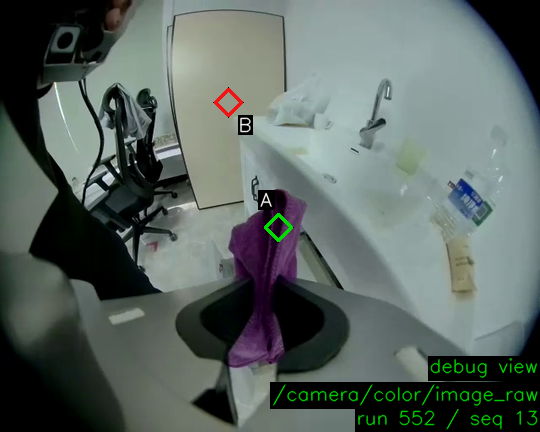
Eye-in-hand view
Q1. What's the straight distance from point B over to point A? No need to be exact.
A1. Approximately 114 cm

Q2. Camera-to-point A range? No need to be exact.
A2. Approximately 10 cm

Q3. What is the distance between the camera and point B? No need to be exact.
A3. Approximately 77 cm

